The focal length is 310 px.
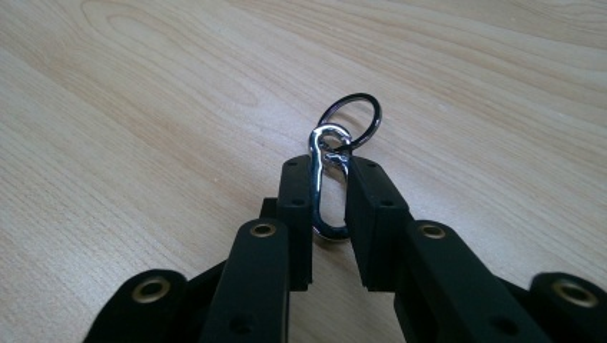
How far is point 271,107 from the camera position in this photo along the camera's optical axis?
0.145 m

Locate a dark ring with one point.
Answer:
(378, 116)

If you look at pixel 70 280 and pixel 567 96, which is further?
pixel 567 96

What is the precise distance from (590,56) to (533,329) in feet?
0.588

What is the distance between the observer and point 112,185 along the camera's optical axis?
128 millimetres

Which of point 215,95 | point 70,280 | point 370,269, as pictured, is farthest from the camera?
point 215,95

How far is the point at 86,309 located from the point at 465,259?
122 millimetres

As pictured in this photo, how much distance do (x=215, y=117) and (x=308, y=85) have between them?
0.153 feet

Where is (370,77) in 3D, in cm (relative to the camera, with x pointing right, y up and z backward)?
(3.3, 4.6, -15.2)

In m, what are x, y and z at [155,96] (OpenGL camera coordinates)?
(-0.070, 0.036, -0.147)

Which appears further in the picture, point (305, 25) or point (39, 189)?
point (305, 25)

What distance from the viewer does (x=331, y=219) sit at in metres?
0.109

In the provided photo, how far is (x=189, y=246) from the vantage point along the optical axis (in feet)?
0.386

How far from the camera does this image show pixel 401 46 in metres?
0.161

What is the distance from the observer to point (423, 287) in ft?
0.198

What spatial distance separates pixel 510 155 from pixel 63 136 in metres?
0.198

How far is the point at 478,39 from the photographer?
0.163 m

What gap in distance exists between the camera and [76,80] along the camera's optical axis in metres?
0.151
